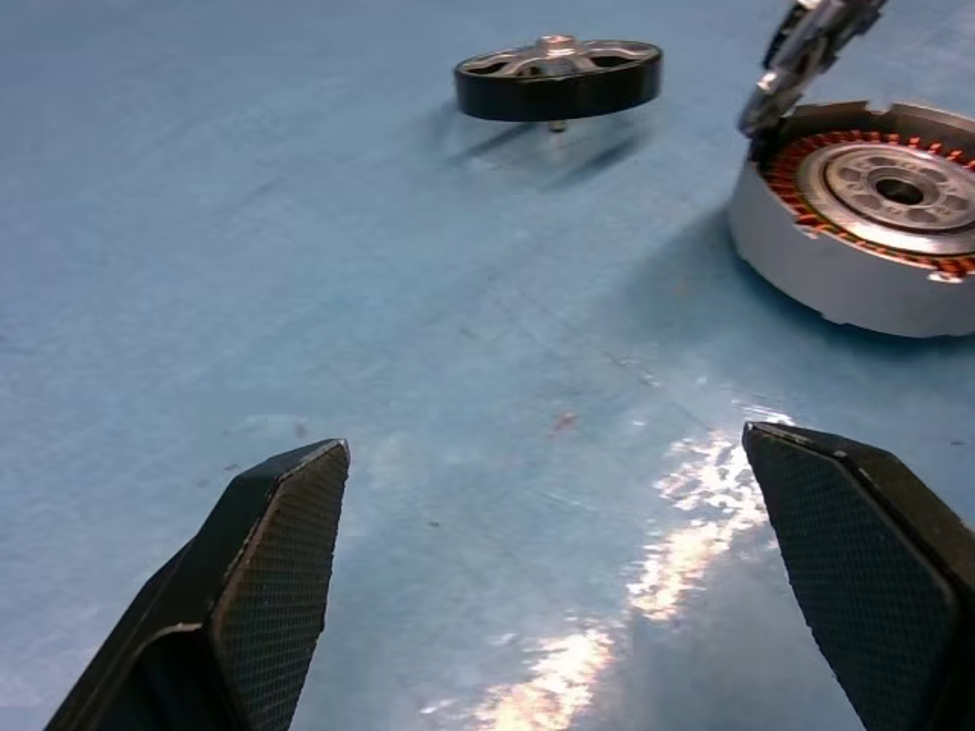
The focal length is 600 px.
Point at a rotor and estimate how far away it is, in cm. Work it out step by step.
Position in the image: (559, 76)
Opposite edges: (454, 82), (660, 82)
Apparent span = 660 - 454 = 206 px
Actual span ≈ 8.0 cm
Depth = focal length * actual span / apparent span = 600 * 8.0 / 206 = 23.3 cm
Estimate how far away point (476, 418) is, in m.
0.17
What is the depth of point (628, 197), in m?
0.23
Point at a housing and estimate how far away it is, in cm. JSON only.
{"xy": [870, 206], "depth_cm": 17.7}
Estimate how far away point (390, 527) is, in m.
0.15
